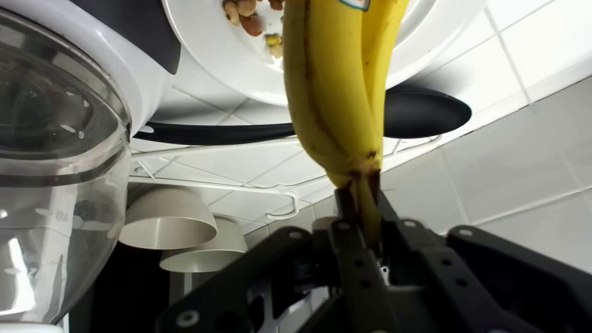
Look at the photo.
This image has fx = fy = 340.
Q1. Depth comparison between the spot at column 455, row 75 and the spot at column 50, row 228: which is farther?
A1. the spot at column 455, row 75

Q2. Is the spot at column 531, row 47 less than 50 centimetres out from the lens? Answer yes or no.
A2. yes

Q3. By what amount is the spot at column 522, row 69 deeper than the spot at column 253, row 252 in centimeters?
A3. approximately 22.7 centimetres

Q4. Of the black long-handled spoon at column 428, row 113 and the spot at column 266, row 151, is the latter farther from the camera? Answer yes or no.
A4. yes

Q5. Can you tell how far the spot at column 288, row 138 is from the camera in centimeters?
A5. approximately 39.8 centimetres

